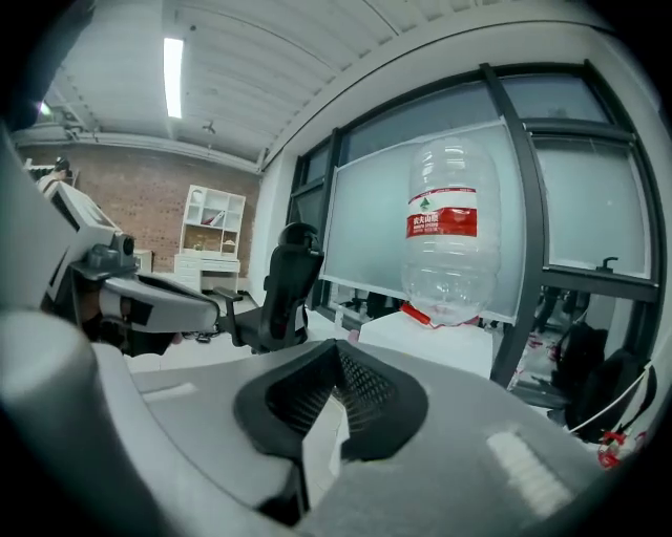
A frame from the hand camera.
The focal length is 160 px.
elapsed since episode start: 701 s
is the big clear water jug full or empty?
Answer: Looks empty
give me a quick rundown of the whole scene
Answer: Indoor workspace seen through a fisheye lens, with grey and white robot or gripper parts filling the foreground. A large clear plastic jug with a red label is in front of dark-framed windows, and a black office chair is near the middle. Further back there's a white shelf unit by a brick wall, under a white ceiling with a strip light.
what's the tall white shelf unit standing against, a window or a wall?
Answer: Wall
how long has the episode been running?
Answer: It's been running for 701 s.
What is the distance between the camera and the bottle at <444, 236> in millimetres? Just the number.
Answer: 272
